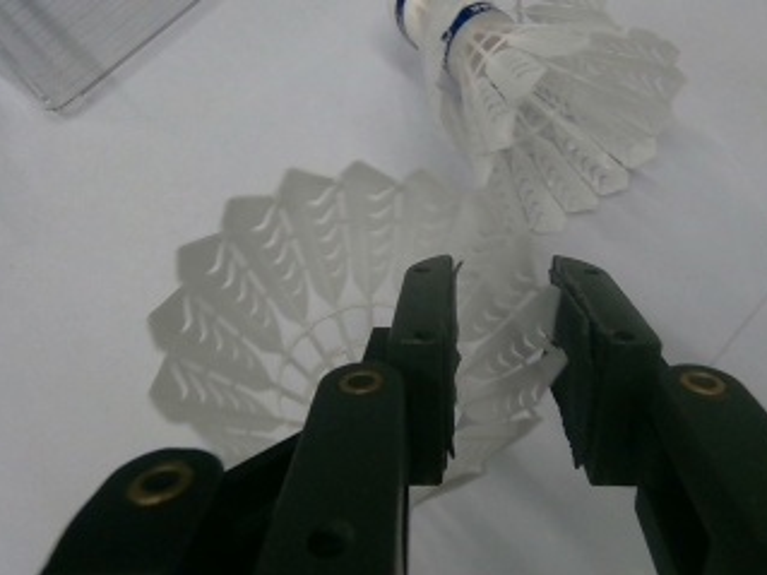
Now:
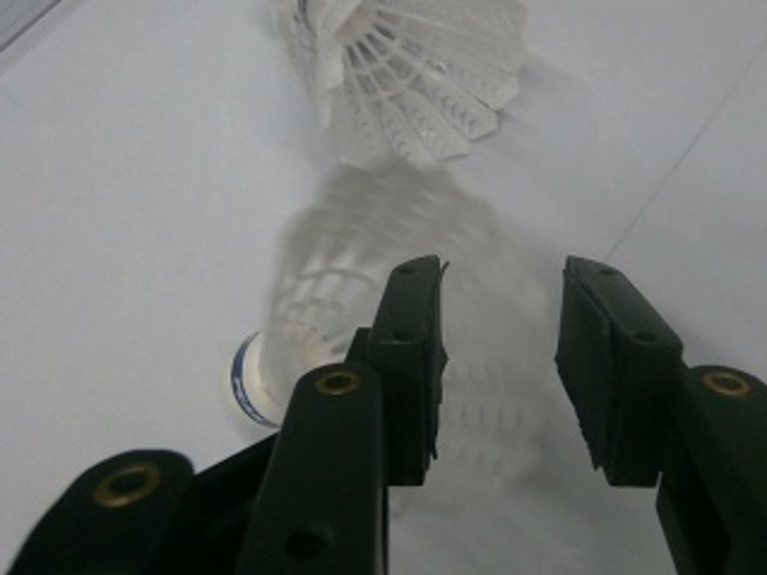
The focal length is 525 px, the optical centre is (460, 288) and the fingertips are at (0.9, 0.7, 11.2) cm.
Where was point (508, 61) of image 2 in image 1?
[650, 122]
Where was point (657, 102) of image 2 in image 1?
out of view
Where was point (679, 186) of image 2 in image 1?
out of view
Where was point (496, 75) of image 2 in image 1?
[633, 134]
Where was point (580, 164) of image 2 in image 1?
[712, 233]
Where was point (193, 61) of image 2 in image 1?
[317, 84]
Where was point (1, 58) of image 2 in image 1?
[126, 65]
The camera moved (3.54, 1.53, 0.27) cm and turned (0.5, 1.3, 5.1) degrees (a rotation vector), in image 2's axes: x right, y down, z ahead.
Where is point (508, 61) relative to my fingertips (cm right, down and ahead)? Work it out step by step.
Same point in image 1: (650, 122)
Lens distortion: small
Without the rotation = (650, 122) rotated by (-0.5, -1.3, -5.1) degrees = (621, 113)
Parallax in x = 621 - 508 = 113 px
Pixels from centre = 621 - 460 = 161 px
Depth = (focal length × move right - pixels from centre × move ahead) / parallax = (525 × 3.54 - 161 × 0.27) / 113 = (1858.5 - 43.47) / 113 = 1815.03 / 113 = 16.1 cm
Right of the camera = (x - centre x) × depth / focal length = (508 - 460) × 16.1 / 525 = 1.5 cm
Down from the camera = (y - centre y) × depth / focal length = (61 - 288) × 16.1 / 525 = -7.0 cm
Offset = (right, down, depth) - fingertips = (1.5, -7.0, 16.1) - (0.9, 0.7, 11.2) = (0.6, -7.7, 4.9) cm
Is that point where the fingertips would close? no
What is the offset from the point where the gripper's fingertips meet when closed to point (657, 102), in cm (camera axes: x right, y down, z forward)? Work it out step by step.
Same point in image 1: out of view, so can't triangulate
Depth by eye ≈ 16.3 cm
Right of the camera = (x - centre x) × depth / focal length = (657 - 460) × 16.3 / 525 = 6.1 cm
Down from the camera = (y - centre y) × depth / focal length = (102 - 288) × 16.3 / 525 = -5.8 cm
Offset = (right, down, depth) - fingertips = (6.1, -5.8, 16.3) - (0.9, 0.7, 11.2) = (5.2, -6.5, 5.1) cm
Is that point where the fingertips would close? no
